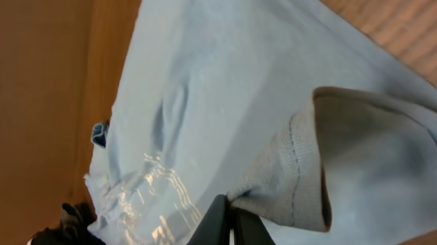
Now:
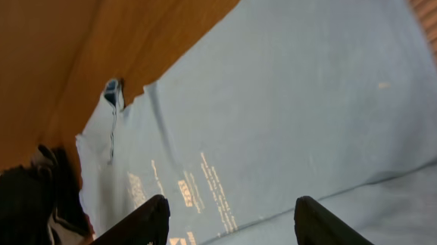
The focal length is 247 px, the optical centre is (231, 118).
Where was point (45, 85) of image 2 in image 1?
[58, 146]
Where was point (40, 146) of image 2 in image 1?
[64, 204]
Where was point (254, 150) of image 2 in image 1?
hidden
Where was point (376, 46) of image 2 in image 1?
[339, 60]
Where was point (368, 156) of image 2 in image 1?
[364, 207]
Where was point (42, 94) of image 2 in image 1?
[58, 154]
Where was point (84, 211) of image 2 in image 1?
out of view
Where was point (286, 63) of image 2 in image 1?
[246, 96]
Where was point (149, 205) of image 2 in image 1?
on the gripper
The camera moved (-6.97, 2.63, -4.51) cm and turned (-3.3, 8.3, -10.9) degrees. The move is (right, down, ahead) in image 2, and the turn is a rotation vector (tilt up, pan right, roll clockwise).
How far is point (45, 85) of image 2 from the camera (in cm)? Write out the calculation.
Same point in image 1: (58, 146)
Lens distortion: small
Corrected for the turn = (58, 146) rotated by (3.3, -8.3, 10.9) degrees = (-3, 93)
Disparity in x = -3 - 45 = -48 px
Pixels from centre = -3 - 231 = -234 px
Depth = (focal length · move right - pixels from centre · move ahead) / disparity = (247 · (-6.97) - (-234) · (-4.51)) / (-48) = (-1721.59 - 1055.34) / (-48) = -2776.93 / (-48) = 57.9 cm
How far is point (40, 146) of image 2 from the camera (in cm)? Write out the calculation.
Same point in image 1: (64, 204)
Lens distortion: small
Corrected for the turn = (64, 204) rotated by (3.3, -8.3, 10.9) degrees = (-5, 158)
Disparity in x = -5 - 40 = -45 px
Pixels from centre = -5 - 231 = -236 px
Depth = (focal length · move right - pixels from centre · move ahead) / disparity = (247 · (-6.97) - (-236) · (-4.51)) / (-45) = (-1721.59 - 1064.36) / (-45) = -2785.95 / (-45) = 61.9 cm
